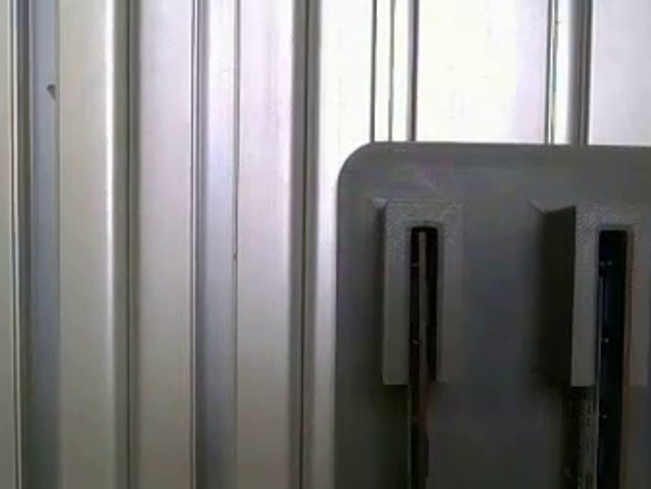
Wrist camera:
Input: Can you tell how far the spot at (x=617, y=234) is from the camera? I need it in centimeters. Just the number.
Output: 14.4
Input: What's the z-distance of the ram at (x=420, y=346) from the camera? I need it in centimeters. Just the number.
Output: 15.0
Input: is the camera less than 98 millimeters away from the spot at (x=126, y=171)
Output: No.
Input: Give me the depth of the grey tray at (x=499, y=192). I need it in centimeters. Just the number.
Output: 16.5
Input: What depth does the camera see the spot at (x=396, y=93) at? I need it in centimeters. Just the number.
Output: 17.3
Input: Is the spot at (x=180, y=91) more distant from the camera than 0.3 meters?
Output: No.
